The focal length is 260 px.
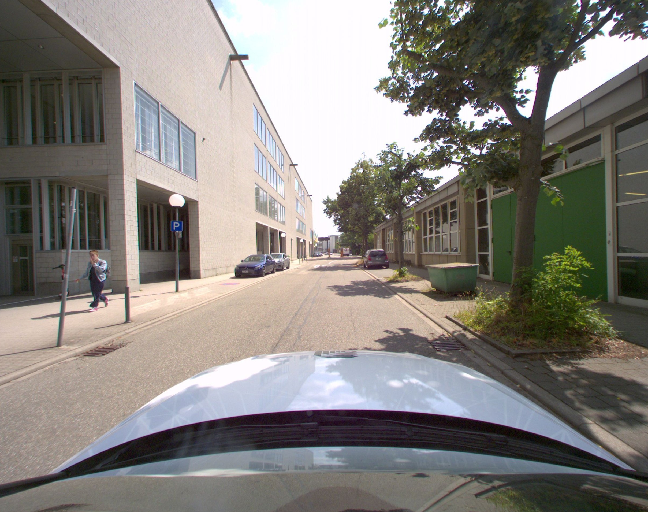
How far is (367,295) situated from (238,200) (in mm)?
17526

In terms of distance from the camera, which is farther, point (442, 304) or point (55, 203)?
point (55, 203)

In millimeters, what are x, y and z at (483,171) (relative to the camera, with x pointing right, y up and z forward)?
(2908, 1524, 4626)

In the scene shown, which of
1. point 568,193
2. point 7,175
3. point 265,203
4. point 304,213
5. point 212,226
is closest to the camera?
point 568,193

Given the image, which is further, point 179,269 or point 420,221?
point 420,221

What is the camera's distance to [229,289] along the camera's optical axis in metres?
11.6

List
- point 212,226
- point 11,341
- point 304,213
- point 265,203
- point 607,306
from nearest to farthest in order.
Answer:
point 11,341
point 607,306
point 212,226
point 265,203
point 304,213

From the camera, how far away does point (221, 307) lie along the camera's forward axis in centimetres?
802

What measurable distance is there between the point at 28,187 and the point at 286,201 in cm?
3401

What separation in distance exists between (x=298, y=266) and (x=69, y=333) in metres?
24.4

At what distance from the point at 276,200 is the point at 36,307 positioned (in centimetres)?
2991

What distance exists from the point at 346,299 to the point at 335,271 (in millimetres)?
11482

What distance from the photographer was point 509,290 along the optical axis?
4.52 metres

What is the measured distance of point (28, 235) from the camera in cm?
1144

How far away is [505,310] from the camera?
14.8ft

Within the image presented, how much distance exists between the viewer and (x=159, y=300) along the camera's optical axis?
9.13 meters

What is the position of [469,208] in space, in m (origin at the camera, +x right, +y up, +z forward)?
(6.84, 2.21, 11.99)

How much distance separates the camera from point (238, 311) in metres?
7.12

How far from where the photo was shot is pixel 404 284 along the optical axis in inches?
429

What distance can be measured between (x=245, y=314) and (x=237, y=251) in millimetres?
16475

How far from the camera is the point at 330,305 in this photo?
285 inches

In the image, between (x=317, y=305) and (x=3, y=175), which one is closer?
(x=317, y=305)

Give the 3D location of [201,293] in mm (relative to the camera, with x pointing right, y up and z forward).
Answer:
(-4871, -1476, 10479)
